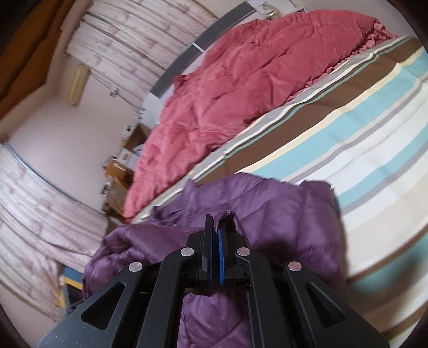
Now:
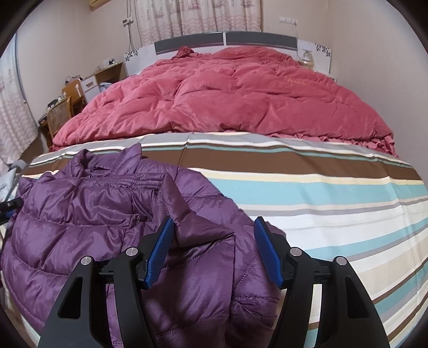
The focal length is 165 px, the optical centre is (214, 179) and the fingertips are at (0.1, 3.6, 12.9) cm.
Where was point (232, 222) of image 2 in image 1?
[278, 195]
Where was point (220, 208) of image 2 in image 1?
[266, 190]
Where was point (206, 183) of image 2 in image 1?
[250, 177]
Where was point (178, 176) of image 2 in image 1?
[228, 183]
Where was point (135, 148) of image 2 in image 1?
[189, 184]
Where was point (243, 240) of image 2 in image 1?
[287, 206]
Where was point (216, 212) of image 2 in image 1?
[264, 195]
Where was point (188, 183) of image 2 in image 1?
[236, 185]
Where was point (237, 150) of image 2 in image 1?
[264, 134]
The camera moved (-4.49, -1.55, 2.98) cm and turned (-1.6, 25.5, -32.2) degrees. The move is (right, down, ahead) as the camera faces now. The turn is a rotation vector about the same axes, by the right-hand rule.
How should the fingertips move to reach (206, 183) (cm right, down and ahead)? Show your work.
Match in image 1: (250, 177)
Lens distortion: small
Without the rotation = (250, 177) rotated by (1.6, -25.5, 32.2) degrees = (176, 172)
Parallax in x = 176 - 206 = -30 px
Pixels from centre = 176 - 214 = -38 px
Depth = (focal length · move right - pixels from centre · move ahead) / parallax = (165 · (-4.49) - (-38) · 2.98) / (-30) = (-740.85 - (-113.24)) / (-30) = -627.61 / (-30) = 20.9 cm
Right of the camera = (x - centre x) · depth / focal length = (206 - 214) · 20.9 / 165 = -1.0 cm
Down from the camera = (y - centre y) · depth / focal length = (183 - 179) · 20.9 / 165 = 0.5 cm
From the fingertips = (right, down, depth) - fingertips = (-1.0, 0.5, 20.9) - (0.1, 3.6, 12.9) = (-1.1, -3.1, 8.0) cm
Between the fingers? no
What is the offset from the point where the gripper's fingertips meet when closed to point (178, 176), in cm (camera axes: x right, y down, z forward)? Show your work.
Match in image 1: (228, 183)
Lens distortion: small
Without the rotation = (228, 183) rotated by (1.6, -25.5, 32.2) degrees = (153, 165)
Parallax in x = 153 - 178 = -25 px
Pixels from centre = 153 - 214 = -61 px
Depth = (focal length · move right - pixels from centre · move ahead) / parallax = (165 · (-4.49) - (-61) · 2.98) / (-25) = (-740.85 - (-181.78)) / (-25) = -559.07 / (-25) = 22.4 cm
Right of the camera = (x - centre x) · depth / focal length = (178 - 214) · 22.4 / 165 = -4.9 cm
Down from the camera = (y - centre y) · depth / focal length = (176 - 179) · 22.4 / 165 = -0.4 cm
From the fingertips = (right, down, depth) - fingertips = (-4.9, -0.4, 22.4) - (0.1, 3.6, 12.9) = (-5.0, -4.0, 9.5) cm
Between the fingers? no
